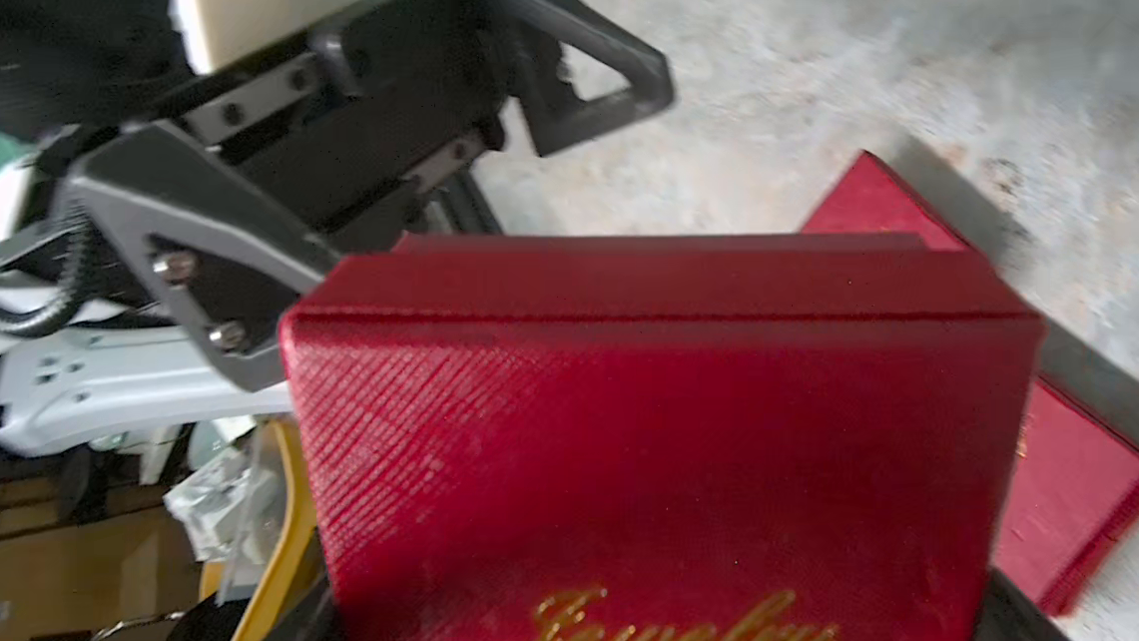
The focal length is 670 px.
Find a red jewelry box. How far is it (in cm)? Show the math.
Position in the image: (666, 456)
Edge pixels: (322, 536), (994, 530)
Size in the image = sqrt((994 - 322)^2 + (536 - 530)^2) = 672 px
Actual size ≈ 6.9 cm
Depth = focal length * actual size / size in the image = 670 * 6.9 / 672 = 6.9 cm
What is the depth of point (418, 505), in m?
0.068
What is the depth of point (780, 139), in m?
0.446
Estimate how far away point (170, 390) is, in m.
0.407
